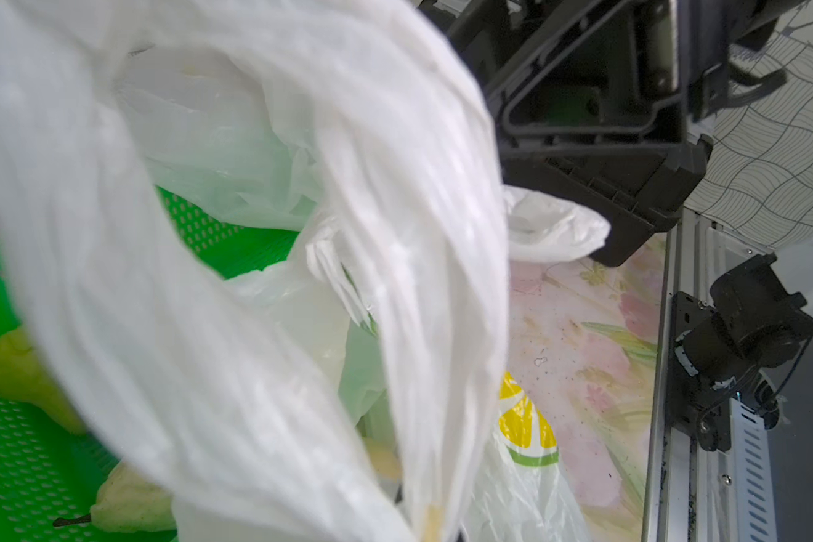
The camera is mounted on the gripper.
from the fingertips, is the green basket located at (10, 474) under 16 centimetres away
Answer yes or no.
no
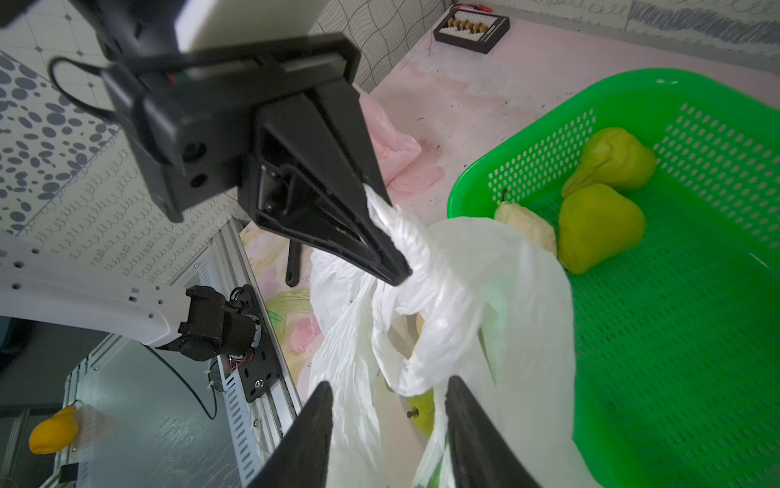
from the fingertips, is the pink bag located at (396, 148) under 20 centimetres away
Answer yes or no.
no
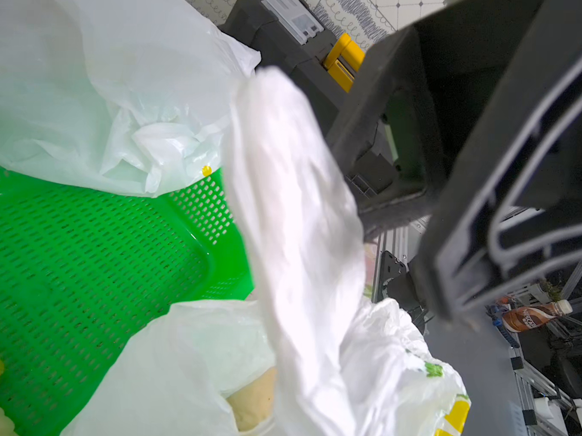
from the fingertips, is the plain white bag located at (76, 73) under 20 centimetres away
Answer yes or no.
no
